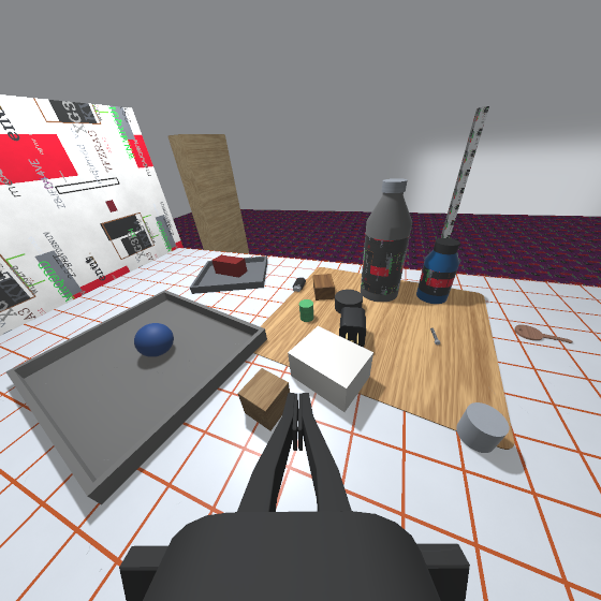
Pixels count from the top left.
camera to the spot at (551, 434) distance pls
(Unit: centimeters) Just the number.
19.8
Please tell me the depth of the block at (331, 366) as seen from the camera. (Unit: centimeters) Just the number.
22.4
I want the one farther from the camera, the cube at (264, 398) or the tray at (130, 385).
tray
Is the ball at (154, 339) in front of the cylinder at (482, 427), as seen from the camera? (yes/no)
no
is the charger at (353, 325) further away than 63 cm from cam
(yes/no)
no
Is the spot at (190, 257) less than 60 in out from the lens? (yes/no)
yes
